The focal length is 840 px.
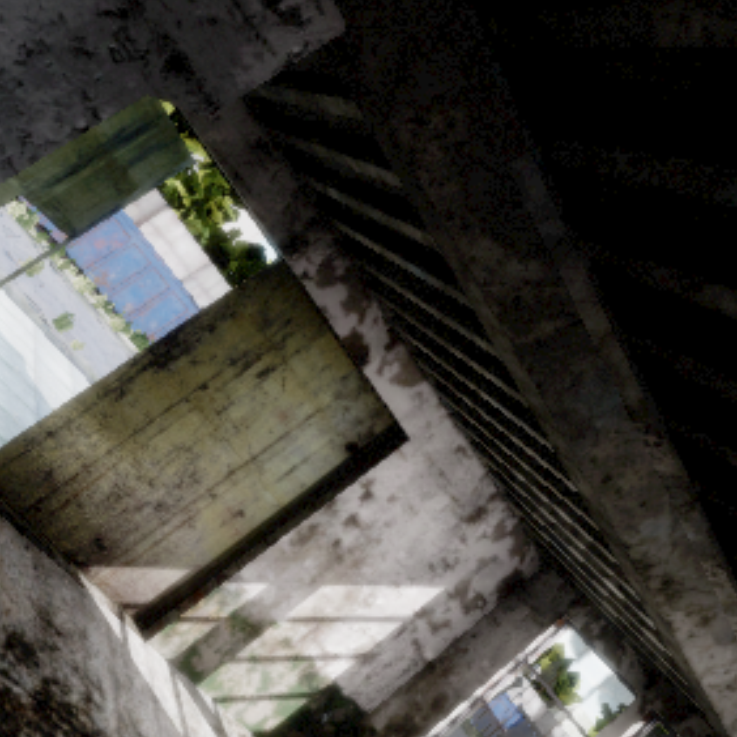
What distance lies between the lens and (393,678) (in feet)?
39.0

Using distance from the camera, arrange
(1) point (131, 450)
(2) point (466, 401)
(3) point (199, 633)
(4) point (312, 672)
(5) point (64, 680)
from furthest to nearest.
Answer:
(4) point (312, 672) → (3) point (199, 633) → (1) point (131, 450) → (2) point (466, 401) → (5) point (64, 680)

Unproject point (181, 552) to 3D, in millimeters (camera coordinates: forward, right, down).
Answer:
(10489, -2138, 2205)

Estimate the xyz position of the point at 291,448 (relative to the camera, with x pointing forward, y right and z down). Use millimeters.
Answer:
(10520, -865, 979)

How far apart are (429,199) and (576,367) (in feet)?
3.26

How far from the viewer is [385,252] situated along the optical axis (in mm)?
7669

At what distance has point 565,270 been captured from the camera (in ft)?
10.8

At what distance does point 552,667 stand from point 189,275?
36760 millimetres

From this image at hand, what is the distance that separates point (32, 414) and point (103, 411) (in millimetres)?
4274

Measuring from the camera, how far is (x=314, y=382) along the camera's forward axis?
1034 cm

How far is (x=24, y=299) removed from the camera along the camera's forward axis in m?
18.8

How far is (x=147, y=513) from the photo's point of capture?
1018cm

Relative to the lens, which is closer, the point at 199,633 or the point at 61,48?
the point at 61,48

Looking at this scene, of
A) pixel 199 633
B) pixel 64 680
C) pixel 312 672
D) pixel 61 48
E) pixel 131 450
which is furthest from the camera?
pixel 312 672

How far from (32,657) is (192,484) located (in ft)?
9.32

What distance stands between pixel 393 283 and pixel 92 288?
20619mm

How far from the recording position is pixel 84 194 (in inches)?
408

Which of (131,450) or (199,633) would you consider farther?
(199,633)

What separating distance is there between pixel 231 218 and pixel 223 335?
35128mm

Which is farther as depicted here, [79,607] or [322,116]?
[79,607]

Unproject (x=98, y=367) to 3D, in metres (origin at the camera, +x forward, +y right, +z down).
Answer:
(20.74, -6.09, -0.02)

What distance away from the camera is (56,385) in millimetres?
15913

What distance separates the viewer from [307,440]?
10.6 m
